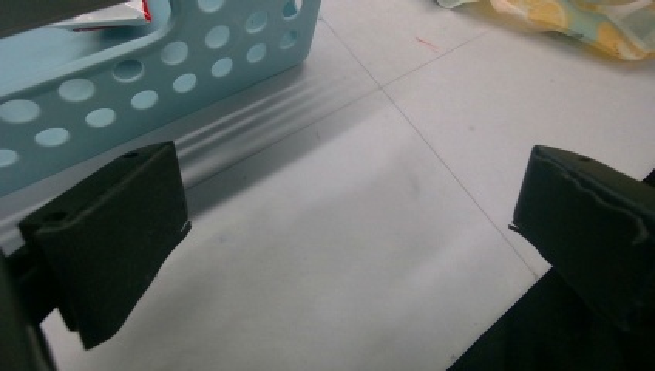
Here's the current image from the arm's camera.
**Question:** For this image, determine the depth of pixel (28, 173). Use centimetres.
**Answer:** 11.5 centimetres from the camera.

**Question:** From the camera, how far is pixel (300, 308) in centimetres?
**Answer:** Somewhere near 12.0 centimetres.

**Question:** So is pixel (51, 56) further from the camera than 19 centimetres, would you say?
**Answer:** No

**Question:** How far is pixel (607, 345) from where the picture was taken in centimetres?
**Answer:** The depth is 12.8 centimetres.

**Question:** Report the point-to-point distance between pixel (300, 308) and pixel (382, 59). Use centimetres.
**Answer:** Just about 12.5 centimetres.

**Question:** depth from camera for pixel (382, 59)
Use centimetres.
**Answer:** The camera is 17.1 centimetres from pixel (382, 59).

